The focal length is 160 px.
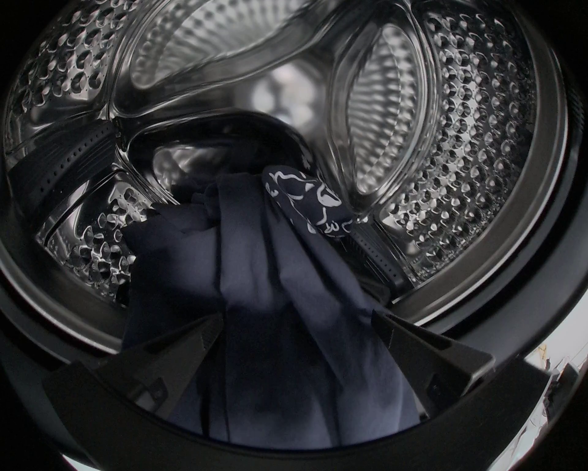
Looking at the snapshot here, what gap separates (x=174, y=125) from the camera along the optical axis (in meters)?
0.141

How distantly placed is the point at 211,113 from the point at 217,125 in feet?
0.052

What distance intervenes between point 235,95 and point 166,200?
0.628ft

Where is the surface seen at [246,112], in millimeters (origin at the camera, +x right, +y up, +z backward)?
(-53, 140, -151)

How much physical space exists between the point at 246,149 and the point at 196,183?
0.096 meters

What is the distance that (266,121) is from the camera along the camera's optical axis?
162 mm

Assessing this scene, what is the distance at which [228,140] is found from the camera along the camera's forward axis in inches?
7.00

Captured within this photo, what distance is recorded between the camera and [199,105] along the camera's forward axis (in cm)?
13.2

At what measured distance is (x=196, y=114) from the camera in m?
0.139

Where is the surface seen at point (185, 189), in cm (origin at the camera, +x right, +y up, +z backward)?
(-16.8, 7.2, -21.5)

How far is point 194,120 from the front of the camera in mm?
144

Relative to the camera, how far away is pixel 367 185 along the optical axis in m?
0.261

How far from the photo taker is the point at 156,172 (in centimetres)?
18.3

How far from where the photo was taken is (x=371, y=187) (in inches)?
10.34

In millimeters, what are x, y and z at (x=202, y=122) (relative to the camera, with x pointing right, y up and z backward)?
(-107, 133, -148)

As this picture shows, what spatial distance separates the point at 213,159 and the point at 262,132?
7.8 cm
